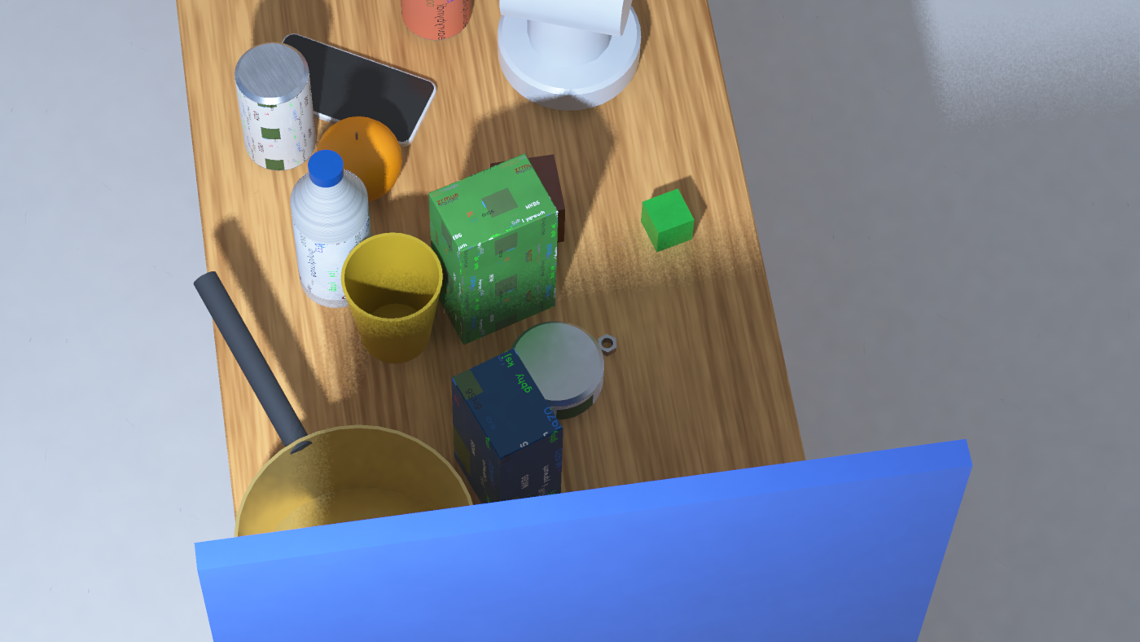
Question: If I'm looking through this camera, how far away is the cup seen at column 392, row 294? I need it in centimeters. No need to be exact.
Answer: 270 centimetres

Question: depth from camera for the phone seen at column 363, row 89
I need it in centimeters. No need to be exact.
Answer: 281 centimetres

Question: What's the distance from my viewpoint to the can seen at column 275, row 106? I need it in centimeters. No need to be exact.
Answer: 267 centimetres

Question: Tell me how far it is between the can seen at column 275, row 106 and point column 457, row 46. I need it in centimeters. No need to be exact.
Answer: 24 centimetres

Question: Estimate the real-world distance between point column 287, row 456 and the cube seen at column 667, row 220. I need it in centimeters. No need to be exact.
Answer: 43 centimetres

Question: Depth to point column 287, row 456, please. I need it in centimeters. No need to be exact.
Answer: 253 centimetres

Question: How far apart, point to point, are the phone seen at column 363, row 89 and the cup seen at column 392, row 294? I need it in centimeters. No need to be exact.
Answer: 23 centimetres

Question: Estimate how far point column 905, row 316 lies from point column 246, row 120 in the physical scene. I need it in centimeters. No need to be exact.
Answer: 97 centimetres

